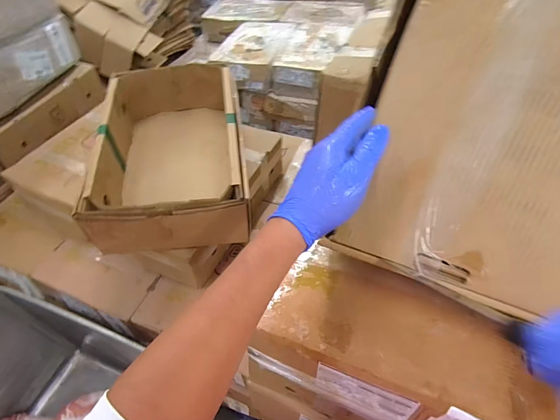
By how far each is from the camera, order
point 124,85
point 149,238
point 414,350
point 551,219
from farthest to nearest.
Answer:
point 124,85
point 149,238
point 414,350
point 551,219

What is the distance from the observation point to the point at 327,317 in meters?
0.507

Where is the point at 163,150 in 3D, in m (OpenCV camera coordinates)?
(-0.355, -0.177, 0.995)

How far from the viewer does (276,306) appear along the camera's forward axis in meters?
0.519

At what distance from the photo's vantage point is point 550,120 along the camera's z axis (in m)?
0.378

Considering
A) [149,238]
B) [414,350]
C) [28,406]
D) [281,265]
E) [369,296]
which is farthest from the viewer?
[28,406]

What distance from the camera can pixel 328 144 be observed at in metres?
0.339

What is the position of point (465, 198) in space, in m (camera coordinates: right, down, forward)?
(0.208, -0.012, 0.400)

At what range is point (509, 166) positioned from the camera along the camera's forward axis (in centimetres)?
38.7

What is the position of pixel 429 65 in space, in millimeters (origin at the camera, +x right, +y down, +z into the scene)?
(166, -161, 405)

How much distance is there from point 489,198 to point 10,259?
4.453ft

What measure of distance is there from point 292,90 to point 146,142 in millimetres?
1153

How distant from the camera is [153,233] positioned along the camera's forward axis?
78.1 cm

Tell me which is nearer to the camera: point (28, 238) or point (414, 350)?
point (414, 350)

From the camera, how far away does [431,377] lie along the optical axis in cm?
45.8

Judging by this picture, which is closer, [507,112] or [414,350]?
[507,112]

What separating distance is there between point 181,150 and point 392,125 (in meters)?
0.741

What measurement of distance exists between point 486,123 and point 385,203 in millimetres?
132

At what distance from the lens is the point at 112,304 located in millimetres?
986

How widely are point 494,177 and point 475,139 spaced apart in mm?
47

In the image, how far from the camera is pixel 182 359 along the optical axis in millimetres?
255

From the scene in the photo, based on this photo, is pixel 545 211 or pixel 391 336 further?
pixel 391 336

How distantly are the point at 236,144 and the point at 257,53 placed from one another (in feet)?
4.374
